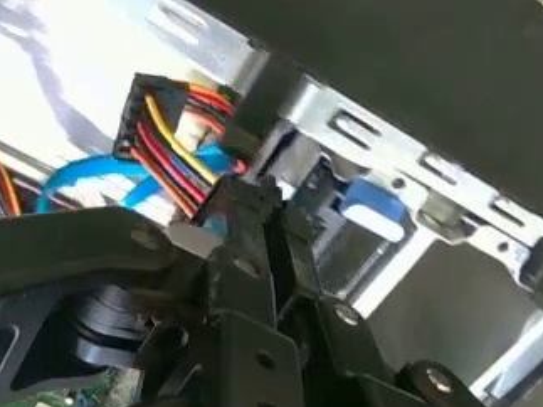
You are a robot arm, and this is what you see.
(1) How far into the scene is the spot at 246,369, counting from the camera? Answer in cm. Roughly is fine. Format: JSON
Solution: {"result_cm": 9}
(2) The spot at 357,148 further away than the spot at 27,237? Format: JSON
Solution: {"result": true}
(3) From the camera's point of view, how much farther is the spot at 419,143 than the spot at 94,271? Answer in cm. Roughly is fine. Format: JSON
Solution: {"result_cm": 6}
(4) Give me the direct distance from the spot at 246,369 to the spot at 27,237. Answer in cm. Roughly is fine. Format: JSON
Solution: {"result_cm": 4}
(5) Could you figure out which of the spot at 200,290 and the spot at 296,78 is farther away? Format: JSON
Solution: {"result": "spot at 296,78"}
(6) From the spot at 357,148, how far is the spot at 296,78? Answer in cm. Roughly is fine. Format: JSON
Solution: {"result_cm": 2}
